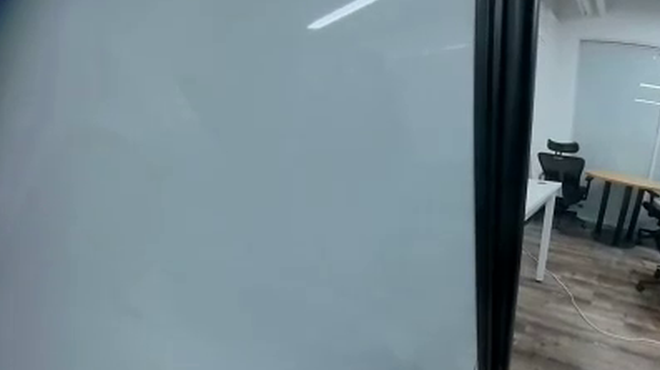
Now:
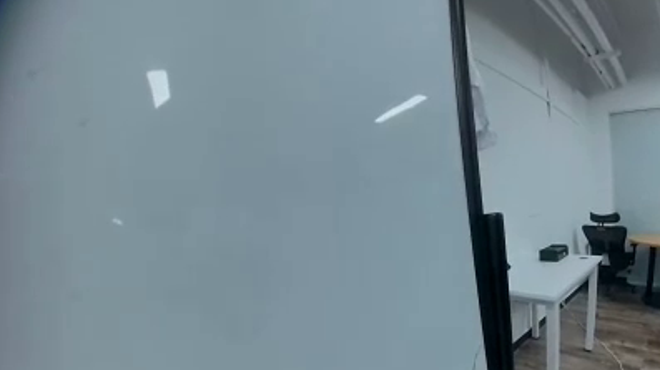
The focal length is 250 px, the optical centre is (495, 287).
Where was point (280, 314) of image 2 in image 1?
out of view
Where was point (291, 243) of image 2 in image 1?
out of view
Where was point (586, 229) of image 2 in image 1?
[541, 157]
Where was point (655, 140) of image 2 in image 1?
[625, 75]
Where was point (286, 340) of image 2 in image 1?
out of view
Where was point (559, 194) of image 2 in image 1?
hidden
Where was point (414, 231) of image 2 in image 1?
out of view
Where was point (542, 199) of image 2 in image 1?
hidden
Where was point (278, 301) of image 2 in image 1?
out of view
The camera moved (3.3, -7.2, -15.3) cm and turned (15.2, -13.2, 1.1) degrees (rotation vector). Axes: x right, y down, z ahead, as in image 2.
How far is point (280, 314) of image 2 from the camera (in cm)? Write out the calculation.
In image 1: out of view, so can't triangulate
Depth by eye ≈ 11.6 cm
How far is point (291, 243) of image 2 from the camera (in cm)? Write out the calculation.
In image 1: out of view, so can't triangulate
Depth by eye ≈ 11.8 cm
